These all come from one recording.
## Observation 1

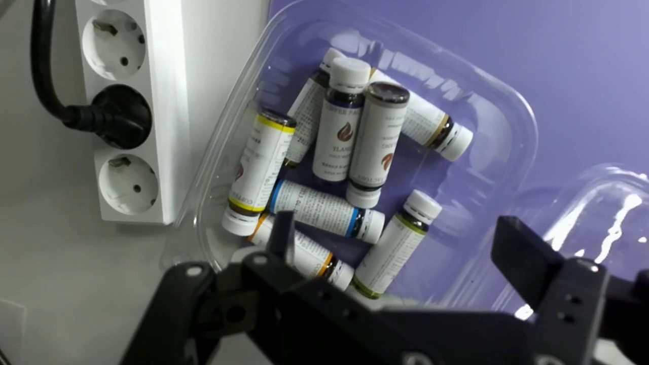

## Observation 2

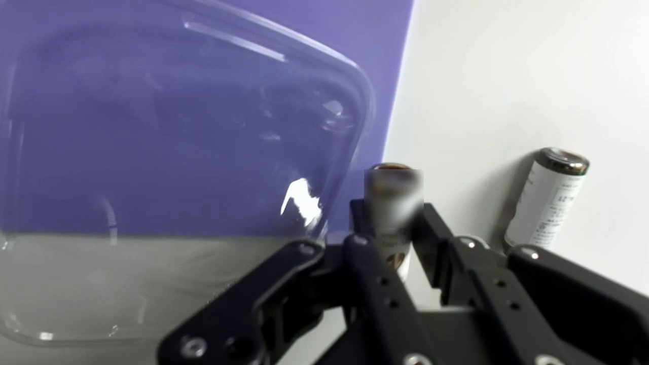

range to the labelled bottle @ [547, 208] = 20.4 centimeters
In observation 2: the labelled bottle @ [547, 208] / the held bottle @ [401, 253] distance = 9.4 centimeters
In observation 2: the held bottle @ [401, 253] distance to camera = 17.1 centimeters
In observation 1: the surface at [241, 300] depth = 11.3 centimeters
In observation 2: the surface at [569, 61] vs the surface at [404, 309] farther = The surface at [569, 61]
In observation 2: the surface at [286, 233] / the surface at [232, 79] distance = 8.9 centimeters
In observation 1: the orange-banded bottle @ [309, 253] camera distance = 25.2 centimeters
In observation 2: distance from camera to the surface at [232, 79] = 16.8 centimeters
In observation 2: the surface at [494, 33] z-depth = 17.4 centimeters
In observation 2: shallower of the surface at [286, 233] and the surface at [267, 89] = The surface at [267, 89]
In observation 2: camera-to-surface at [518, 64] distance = 18.3 centimeters
